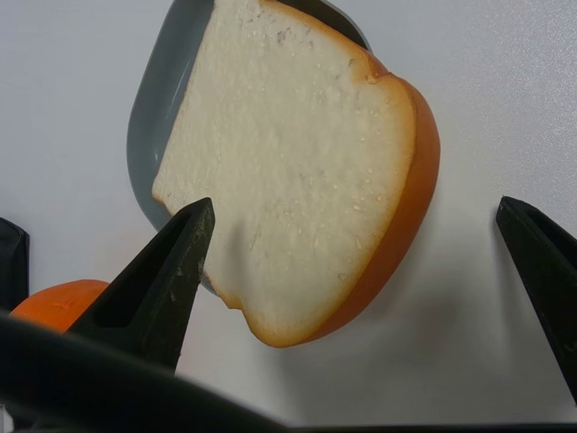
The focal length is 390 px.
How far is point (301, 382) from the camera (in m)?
0.19
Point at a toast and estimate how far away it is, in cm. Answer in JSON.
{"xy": [290, 168], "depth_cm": 13.1}
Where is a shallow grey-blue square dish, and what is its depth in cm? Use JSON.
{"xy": [148, 127], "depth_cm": 20.8}
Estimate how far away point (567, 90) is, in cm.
12.5
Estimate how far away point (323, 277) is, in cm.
11.7
